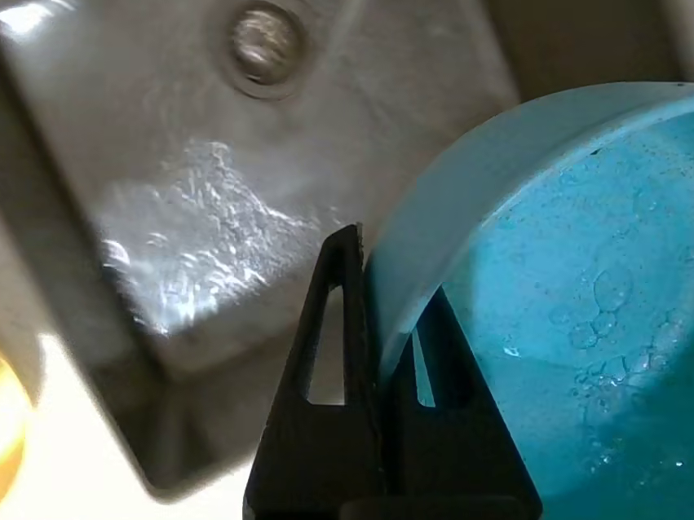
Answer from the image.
I want to know how far the point at (568, 36) is from the camera. Measure in cm. Reply in plain English. Answer: The point at (568, 36) sits about 51.4 centimeters away.
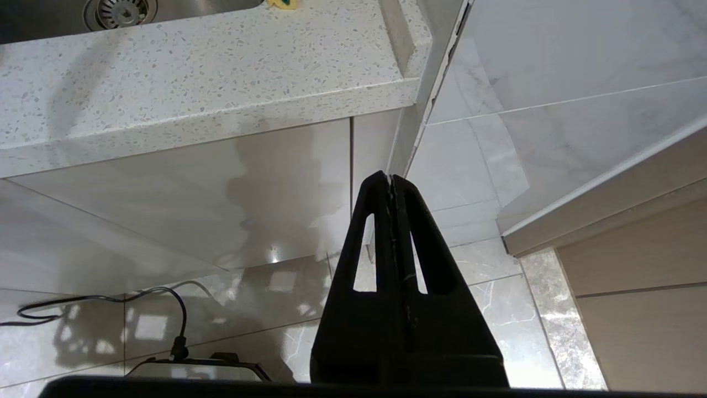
I want to know how far the point at (96, 33) is from the camera. Measure in cm. Reply in plain English. Answer: The point at (96, 33) sits about 30.2 centimeters away.
